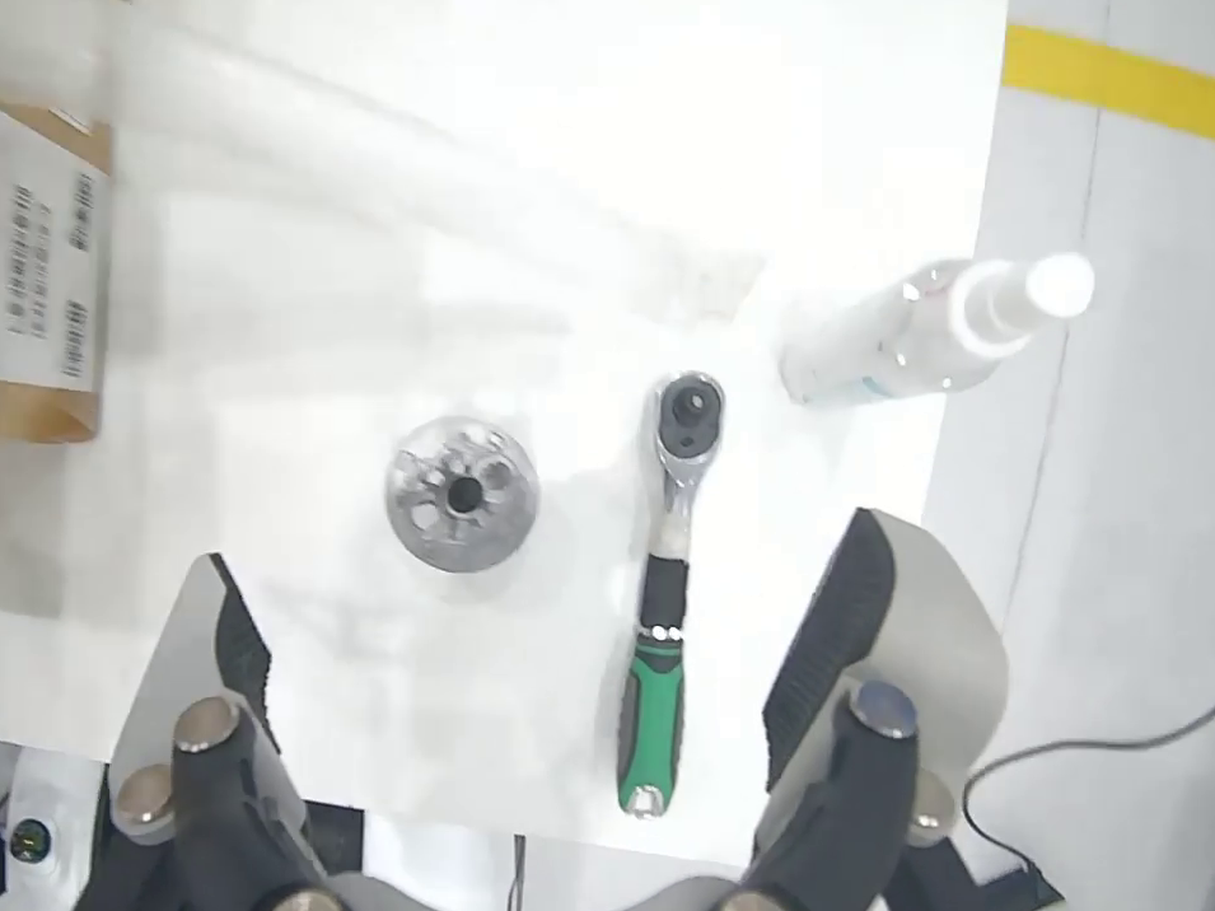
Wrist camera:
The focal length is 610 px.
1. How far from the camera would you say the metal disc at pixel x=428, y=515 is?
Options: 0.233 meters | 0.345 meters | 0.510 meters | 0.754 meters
0.233 meters
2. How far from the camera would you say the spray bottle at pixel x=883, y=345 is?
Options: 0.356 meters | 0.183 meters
0.183 meters
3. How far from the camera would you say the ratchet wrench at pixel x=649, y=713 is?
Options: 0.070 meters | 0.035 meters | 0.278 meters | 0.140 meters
0.278 meters
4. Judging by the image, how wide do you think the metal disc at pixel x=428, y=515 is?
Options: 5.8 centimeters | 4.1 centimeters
5.8 centimeters
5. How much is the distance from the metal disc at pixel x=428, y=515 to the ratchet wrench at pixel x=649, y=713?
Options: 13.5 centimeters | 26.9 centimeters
13.5 centimeters
